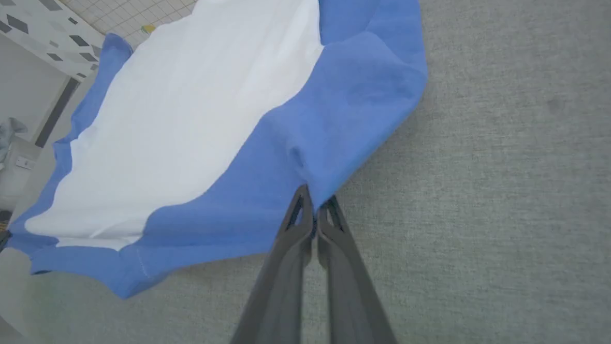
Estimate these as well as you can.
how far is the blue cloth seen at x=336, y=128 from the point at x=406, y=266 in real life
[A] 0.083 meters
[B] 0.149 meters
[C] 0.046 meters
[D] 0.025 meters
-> A
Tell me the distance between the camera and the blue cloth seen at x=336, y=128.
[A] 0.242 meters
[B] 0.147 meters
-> B
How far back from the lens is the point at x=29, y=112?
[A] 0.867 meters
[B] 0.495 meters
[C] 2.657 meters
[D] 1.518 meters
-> D
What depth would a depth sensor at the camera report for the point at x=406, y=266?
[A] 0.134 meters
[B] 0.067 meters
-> A
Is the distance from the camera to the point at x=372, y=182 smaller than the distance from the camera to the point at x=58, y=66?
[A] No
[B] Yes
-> B
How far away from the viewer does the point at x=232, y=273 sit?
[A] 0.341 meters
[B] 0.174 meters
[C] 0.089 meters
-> B
